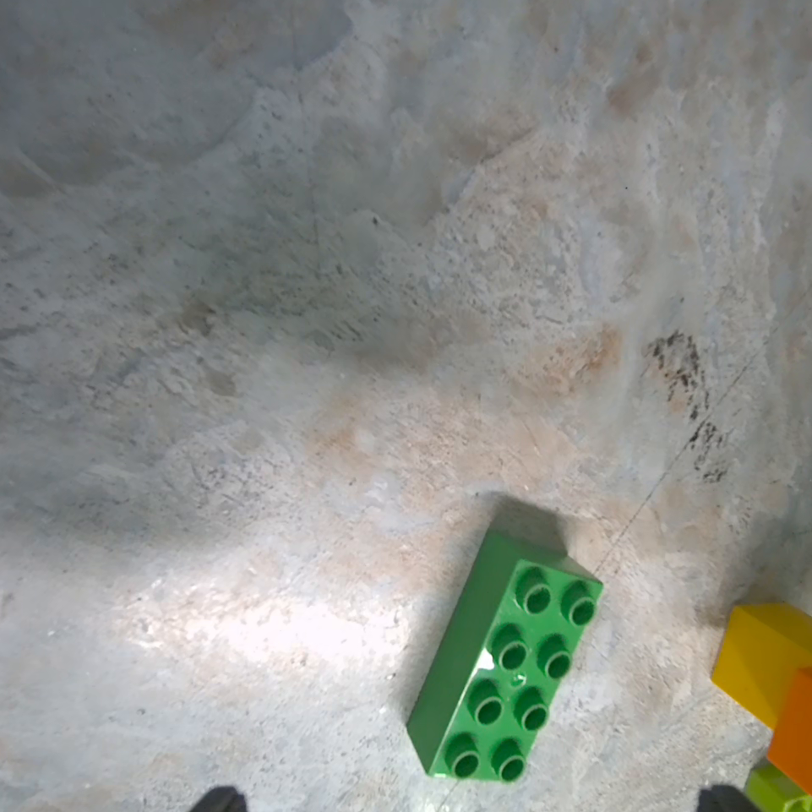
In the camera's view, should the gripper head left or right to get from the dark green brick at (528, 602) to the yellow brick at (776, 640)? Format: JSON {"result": "right"}
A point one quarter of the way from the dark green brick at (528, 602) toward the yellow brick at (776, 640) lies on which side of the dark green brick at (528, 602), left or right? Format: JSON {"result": "right"}
